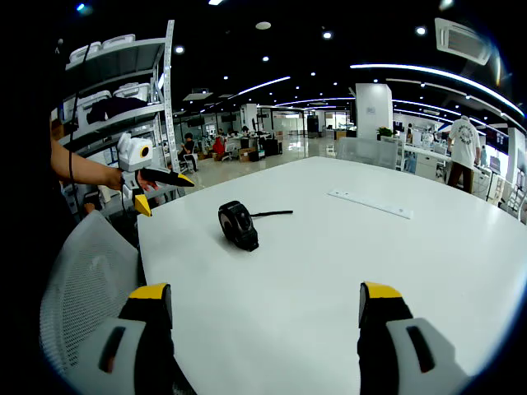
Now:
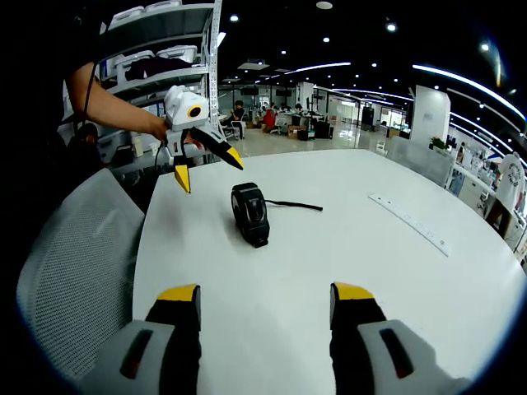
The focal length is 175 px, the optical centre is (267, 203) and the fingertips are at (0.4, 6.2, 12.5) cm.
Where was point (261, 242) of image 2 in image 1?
[254, 245]
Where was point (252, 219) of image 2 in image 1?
[243, 228]
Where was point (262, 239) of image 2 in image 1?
[255, 243]
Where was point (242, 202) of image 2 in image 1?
[232, 217]
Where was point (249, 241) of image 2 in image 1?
[243, 247]
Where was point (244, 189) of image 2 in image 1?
[230, 206]
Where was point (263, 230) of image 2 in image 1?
[253, 235]
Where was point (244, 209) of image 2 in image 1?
[235, 222]
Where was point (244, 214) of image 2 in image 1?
[235, 226]
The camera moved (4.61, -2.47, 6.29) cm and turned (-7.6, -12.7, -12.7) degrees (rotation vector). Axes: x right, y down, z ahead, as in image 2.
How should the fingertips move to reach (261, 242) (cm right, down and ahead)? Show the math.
Same point in image 1: (254, 245)
Lens distortion: small
Corrected for the turn = (254, 245) rotated by (7.6, 12.7, 12.7) degrees = (286, 222)
Shift in x = 286 − 261 = 25 px
Pixels from centre = 286 − 267 = 19 px
Depth = (focal length × move right − pixels from centre × move ahead) / shift = (175 × 4.61 − 19 × 6.29) / 25 = (806.75 − 119.51) / 25 = 687.24 / 25 = 27.5 cm
Right of the camera = (x − centre x) × depth / focal length = (261 − 267) × 27.5 / 175 = -0.9 cm
Down from the camera = (y − centre y) × depth / focal length = (242 − 203) × 27.5 / 175 = 6.1 cm
Offset = (right, down, depth) − fingertips = (-0.9, 6.1, 27.5) − (0.4, 6.2, 12.5) = (-1.3, -0.1, 15.0) cm
If I closed now, would that point be between the fingertips? no
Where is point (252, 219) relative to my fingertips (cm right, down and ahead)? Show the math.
Same point in image 1: (243, 228)
Lens distortion: small
Corrected for the turn = (243, 228) rotated by (7.6, 12.7, 12.7) degrees = (279, 203)
Shift in x = 279 − 252 = 27 px
Pixels from centre = 279 − 267 = 12 px
Depth = (focal length × move right − pixels from centre × move ahead) / shift = (175 × 4.61 − 12 × 6.29) / 27 = (806.75 − 75.48) / 27 = 731.27 / 27 = 27.1 cm
Right of the camera = (x − centre x) × depth / focal length = (252 − 267) × 27.1 / 175 = -2.3 cm
Down from the camera = (y − centre y) × depth / focal length = (219 − 203) × 27.1 / 175 = 2.5 cm
Offset = (right, down, depth) − fingertips = (-2.3, 2.5, 27.1) − (0.4, 6.2, 12.5) = (-2.7, -3.7, 14.6) cm
If I closed now, would that point be between the fingertips? no
